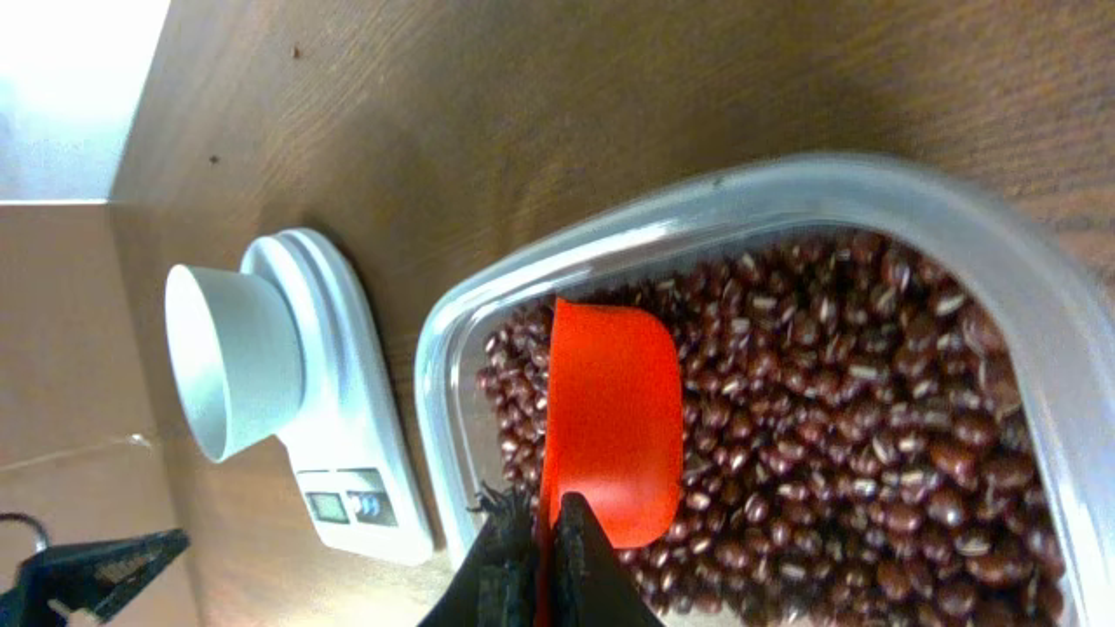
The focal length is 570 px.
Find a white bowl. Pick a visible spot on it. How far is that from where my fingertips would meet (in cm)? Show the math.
Where the fingertips would meet: pixel (551, 519), depth: about 9.5 cm
White bowl: pixel (230, 321), depth: about 30.5 cm
Forward = object depth - fingertip depth = 30.5 - 9.5 = 21.0 cm
Right of the fingertips: about -17.4 cm
Down from the fingertips: about -3.0 cm
Straight-line distance = sqrt(forward^2 + right^2 + down^2) = sqrt(21.0^2 + (-17.4)^2 + (-3.0)^2) = 27.4 cm
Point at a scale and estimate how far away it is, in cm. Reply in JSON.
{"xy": [338, 432], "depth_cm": 35.0}
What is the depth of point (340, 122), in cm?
34.4
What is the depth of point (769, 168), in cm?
9.4
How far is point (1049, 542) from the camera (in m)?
0.098
